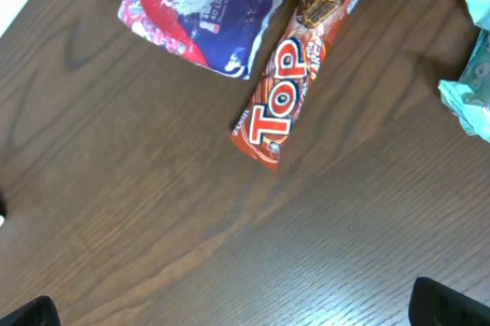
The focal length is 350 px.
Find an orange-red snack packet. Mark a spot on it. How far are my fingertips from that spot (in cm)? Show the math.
Where the fingertips would meet: at (222, 318), depth ≈ 9.5 cm
Orange-red snack packet: at (261, 131), depth ≈ 29.6 cm
Ahead = object depth - fingertip depth = 29.6 - 9.5 = 20.1 cm
Right of the fingertips ≈ 3.2 cm
Down from the fingertips ≈ -8.4 cm
Distance = sqrt(ahead^2 + right^2 + down^2) = sqrt(20.1^2 + 3.2^2 + (-8.4)^2) = 22.0 cm
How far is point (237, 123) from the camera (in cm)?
32.7
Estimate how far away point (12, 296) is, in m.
0.436
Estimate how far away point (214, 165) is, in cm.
33.7
